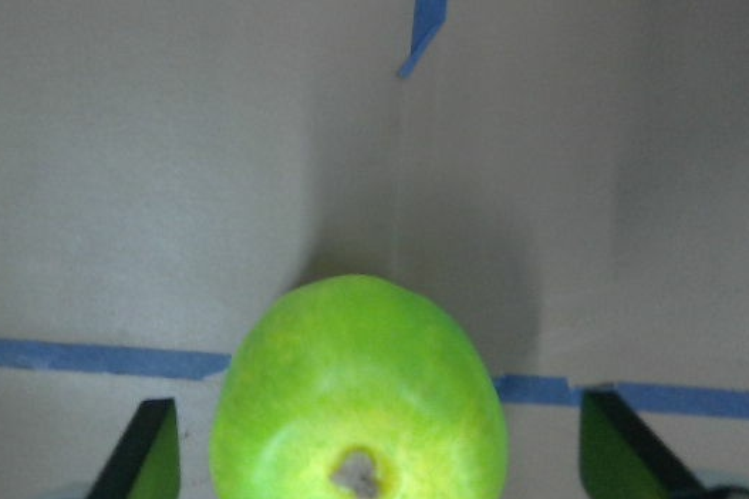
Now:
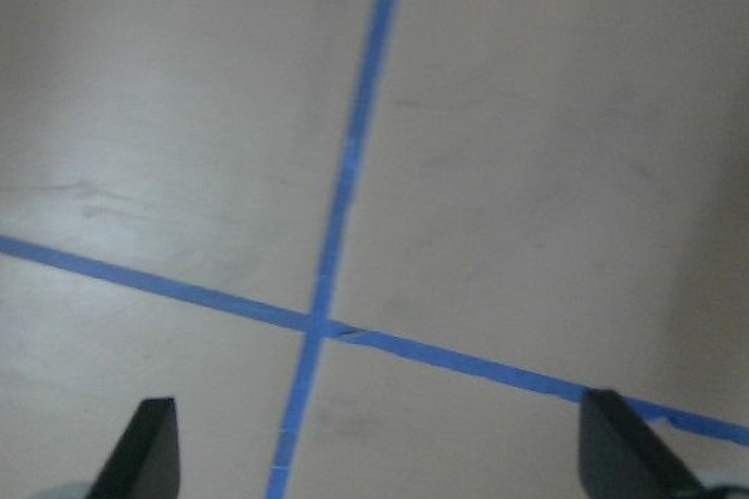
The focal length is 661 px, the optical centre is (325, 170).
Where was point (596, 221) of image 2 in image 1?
out of view
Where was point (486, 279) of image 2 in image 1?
out of view
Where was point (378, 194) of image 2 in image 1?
out of view
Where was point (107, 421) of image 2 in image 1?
out of view
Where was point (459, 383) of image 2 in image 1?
out of view
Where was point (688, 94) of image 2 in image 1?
out of view
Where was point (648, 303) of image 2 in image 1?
out of view
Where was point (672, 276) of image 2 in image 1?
out of view
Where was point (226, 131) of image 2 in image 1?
out of view
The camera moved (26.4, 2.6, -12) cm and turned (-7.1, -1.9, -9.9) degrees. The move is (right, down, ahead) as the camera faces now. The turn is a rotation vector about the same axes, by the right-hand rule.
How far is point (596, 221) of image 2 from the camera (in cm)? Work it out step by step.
In image 1: out of view, so can't triangulate
Estimated depth ≈ 30.7 cm
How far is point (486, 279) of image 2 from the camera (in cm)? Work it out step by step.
In image 1: out of view, so can't triangulate
Estimated depth ≈ 31.8 cm
